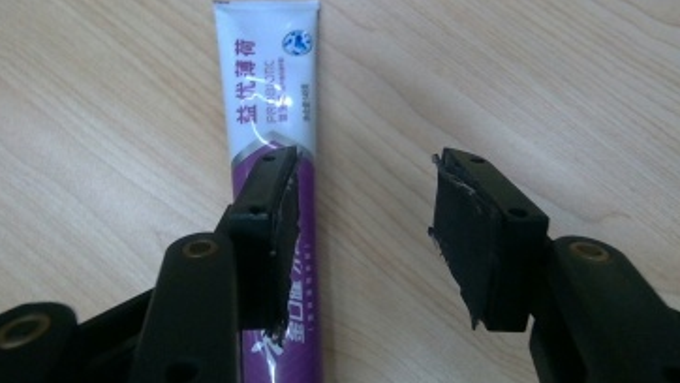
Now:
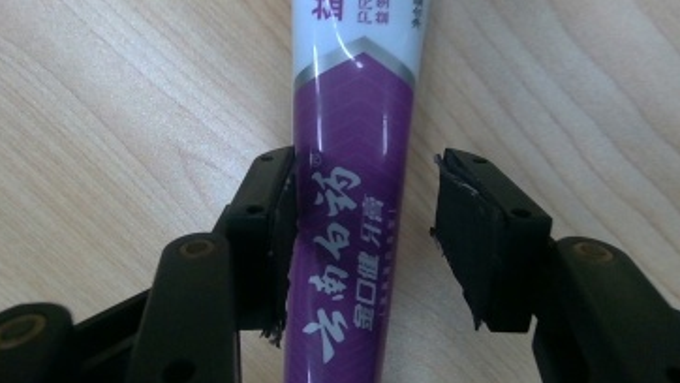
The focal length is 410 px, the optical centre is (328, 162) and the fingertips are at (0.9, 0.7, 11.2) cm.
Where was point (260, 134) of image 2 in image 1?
[213, 210]
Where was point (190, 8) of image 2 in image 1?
[160, 130]
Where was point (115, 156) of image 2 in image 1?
[107, 242]
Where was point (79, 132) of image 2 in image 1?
[81, 227]
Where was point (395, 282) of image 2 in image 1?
[319, 304]
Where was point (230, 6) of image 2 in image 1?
[187, 125]
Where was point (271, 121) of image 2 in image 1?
[220, 199]
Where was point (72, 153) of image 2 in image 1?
[74, 244]
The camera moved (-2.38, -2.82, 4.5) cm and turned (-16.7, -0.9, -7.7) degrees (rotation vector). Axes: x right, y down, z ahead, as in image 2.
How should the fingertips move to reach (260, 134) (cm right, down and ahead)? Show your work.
Same point in image 1: (213, 210)
Lens distortion: small
Without the rotation = (213, 210) rotated by (16.7, 0.9, 7.7) degrees = (221, 74)
Disparity in y = 74 - 134 = -60 px
Pixels from centre = 74 - 162 = -88 px
Depth = (focal length * move down - pixels from centre * move ahead) / disparity = (410 * (-2.82) - (-88) * 4.5) / (-60) = (-1156.2 - (-396)) / (-60) = -760.2 / (-60) = 12.7 cm
Right of the camera = (x - centre x) * depth / focal length = (260 - 328) * 12.7 / 410 = -2.1 cm
Down from the camera = (y - centre y) * depth / focal length = (134 - 162) * 12.7 / 410 = -0.9 cm
From the fingertips = (right, down, depth) - fingertips = (-2.1, -0.9, 12.7) - (0.9, 0.7, 11.2) = (-3.0, -1.6, 1.5) cm
Would the fingertips close on that exact spot? no
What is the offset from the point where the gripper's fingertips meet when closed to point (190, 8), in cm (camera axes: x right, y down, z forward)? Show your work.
Same point in image 1: (160, 130)
Lens distortion: small
Without the rotation = (160, 130) rotated by (16.7, 0.9, 7.7) degrees = (169, -20)
Disparity in y = -20 - 8 = -28 px
Pixels from centre = -20 - 162 = -182 px
Depth = (focal length * move down - pixels from centre * move ahead) / disparity = (410 * (-2.82) - (-182) * 4.5) / (-28) = (-1156.2 - (-819)) / (-28) = -337.2 / (-28) = 12.0 cm
Right of the camera = (x - centre x) * depth / focal length = (190 - 328) * 12.0 / 410 = -4.0 cm
Down from the camera = (y - centre y) * depth / focal length = (8 - 162) * 12.0 / 410 = -4.5 cm
From the fingertips = (right, down, depth) - fingertips = (-4.0, -4.5, 12.0) - (0.9, 0.7, 11.2) = (-4.9, -5.2, 0.8) cm
Would the fingertips close on that exact spot? no
